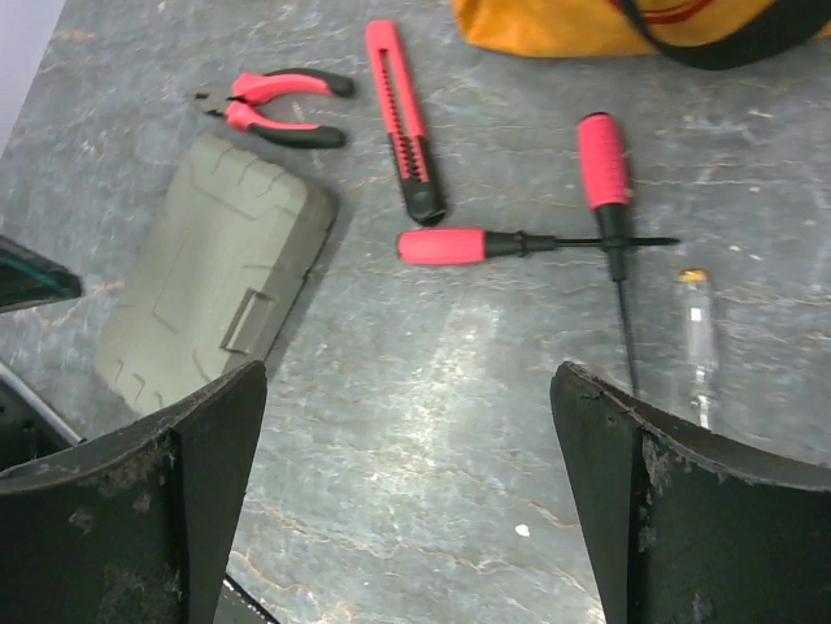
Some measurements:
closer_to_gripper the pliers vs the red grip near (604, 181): the red grip
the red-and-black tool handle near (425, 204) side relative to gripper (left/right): right
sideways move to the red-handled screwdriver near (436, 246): right: 1.8 cm
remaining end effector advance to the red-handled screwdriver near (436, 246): 14.7 cm
